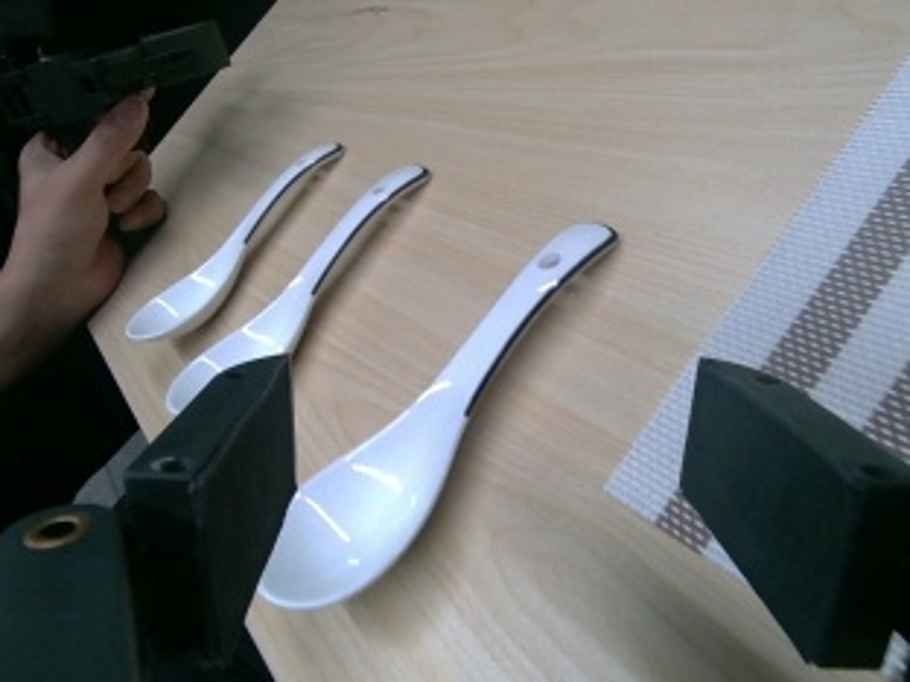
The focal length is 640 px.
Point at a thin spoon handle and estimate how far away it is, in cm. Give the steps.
Pixel: (584, 240)
Endpoints: (449, 395), (596, 225)
Size in pixels = √((596 - 449)² + (395 - 225)²) = 225 px
True size ≈ 6.4 cm
Distance = focal length · true size / size in pixels = 640 · 6.4 / 225 = 18.2 cm
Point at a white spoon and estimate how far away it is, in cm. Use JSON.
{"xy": [357, 511], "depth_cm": 16.8}
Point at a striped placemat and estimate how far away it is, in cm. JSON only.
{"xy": [891, 310], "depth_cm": 12.8}
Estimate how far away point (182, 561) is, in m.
0.067
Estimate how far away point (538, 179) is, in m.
0.214
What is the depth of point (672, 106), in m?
0.195
